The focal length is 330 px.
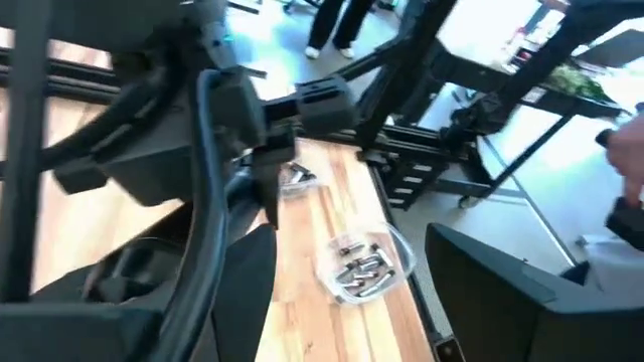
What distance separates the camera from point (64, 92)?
415 mm

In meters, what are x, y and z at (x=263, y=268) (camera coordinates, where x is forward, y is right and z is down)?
(0.090, -0.017, 0.023)

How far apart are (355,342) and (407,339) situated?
74 mm

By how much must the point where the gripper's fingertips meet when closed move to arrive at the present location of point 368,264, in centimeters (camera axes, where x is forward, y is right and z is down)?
(33.9, 5.1, 9.2)

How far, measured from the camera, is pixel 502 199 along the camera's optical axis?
190.3 cm

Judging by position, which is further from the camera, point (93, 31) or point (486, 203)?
point (486, 203)

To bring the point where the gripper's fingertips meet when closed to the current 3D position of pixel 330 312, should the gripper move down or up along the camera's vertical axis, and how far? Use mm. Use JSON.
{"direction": "down", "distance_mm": 136}

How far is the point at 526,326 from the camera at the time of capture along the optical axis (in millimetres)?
63

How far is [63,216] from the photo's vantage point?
1.100ft

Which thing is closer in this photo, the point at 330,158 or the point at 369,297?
the point at 369,297

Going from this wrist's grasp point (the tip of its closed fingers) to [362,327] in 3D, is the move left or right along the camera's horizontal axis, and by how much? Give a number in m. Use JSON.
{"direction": "right", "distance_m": 0.037}

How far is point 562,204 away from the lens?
82.10 inches

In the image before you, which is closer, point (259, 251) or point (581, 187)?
point (259, 251)

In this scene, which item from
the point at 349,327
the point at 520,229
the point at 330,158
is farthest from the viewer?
the point at 520,229

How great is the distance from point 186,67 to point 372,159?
451 mm

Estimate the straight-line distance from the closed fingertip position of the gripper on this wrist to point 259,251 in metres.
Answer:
0.036

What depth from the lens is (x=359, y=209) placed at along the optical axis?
19.34 inches

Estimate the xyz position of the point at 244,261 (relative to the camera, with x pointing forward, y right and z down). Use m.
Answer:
(0.076, -0.019, 0.018)

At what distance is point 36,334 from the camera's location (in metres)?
0.035

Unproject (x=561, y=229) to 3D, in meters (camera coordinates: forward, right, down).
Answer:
(1.930, 1.421, 0.271)

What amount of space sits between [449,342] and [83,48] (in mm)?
663

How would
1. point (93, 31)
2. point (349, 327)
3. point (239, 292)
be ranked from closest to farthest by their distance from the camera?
1. point (239, 292)
2. point (93, 31)
3. point (349, 327)

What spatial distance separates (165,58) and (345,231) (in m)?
0.363

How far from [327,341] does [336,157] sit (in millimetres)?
276

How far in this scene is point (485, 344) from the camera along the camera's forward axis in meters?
0.076

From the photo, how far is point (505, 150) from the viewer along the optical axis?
2.026m

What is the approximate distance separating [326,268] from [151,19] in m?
0.353
